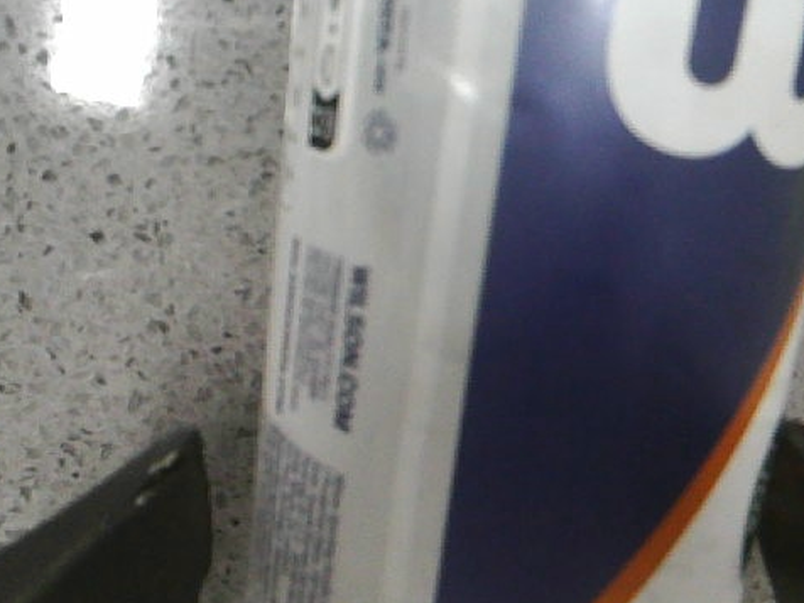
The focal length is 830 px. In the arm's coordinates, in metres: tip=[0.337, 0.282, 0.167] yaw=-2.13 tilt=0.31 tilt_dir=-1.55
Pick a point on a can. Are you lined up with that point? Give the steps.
Can: pixel (568, 86)
Spot straight below the gripper: (507, 490)
Gap right in the image ≈ -0.003 m
Gap up in the image ≈ 0.055 m
Image right, in the arm's axes = (cos(yaw), sin(yaw)) = (cos(-2.13), sin(-2.13)) = (-0.531, -0.848)
Image up, in the arm's axes = (-sin(yaw), cos(yaw)) = (0.848, -0.531)
Move = gap right · image right + gap up · image up = -0.003 · (-0.531, -0.848) + 0.055 · (0.848, -0.531) = (0.048, -0.027) m
Target = tip + move = (0.337, 0.282) + (0.048, -0.027) = (0.385, 0.255) m
Length of the move = √(0.048² + (-0.027)²) = 0.055 m
Lined up (within 0.02 m)? 0.055 ≥ 0.02, so no
